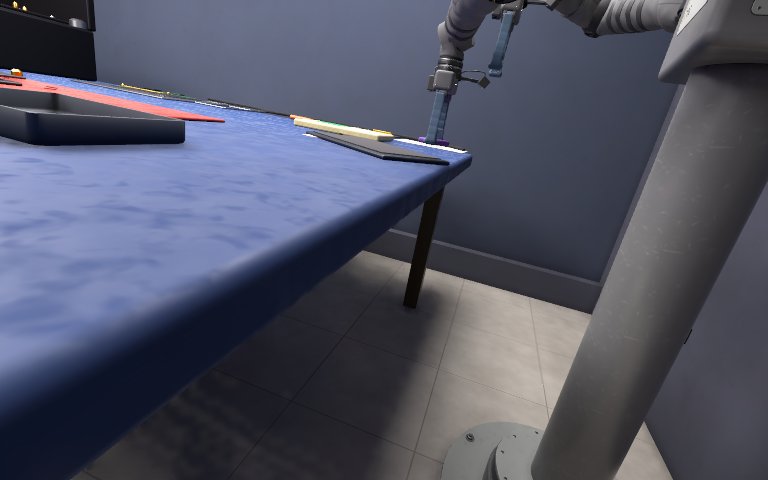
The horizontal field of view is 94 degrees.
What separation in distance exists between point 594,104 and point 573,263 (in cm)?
88.3

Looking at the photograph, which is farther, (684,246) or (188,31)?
(188,31)

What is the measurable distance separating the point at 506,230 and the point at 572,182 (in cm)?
44.4

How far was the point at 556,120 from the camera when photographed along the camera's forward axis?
1.963 m

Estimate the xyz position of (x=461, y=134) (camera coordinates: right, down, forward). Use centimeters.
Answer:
(45.9, -62.5, 213.2)

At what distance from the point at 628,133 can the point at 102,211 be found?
89.05 inches

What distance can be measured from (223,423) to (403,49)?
2.048 m

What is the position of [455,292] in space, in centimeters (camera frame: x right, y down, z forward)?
(41.1, 30.2, 206.9)

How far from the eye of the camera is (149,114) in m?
0.561

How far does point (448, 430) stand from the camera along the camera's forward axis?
111.3cm

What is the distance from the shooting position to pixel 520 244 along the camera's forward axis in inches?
86.25

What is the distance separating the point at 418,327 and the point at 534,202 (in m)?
1.057

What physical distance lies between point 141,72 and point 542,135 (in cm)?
289.2

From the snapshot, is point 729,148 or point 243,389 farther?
point 243,389

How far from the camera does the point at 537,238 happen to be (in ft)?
7.058

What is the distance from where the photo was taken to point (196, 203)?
0.954 feet

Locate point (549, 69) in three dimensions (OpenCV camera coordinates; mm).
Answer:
(880, -907, 1912)

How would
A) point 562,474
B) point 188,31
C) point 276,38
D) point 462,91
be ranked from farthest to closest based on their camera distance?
1. point 188,31
2. point 276,38
3. point 462,91
4. point 562,474

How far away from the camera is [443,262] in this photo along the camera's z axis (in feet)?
7.539

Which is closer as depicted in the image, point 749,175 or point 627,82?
point 749,175

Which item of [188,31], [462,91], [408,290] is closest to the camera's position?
[408,290]

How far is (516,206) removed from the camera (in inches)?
84.30

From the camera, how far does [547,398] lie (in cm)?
133.4
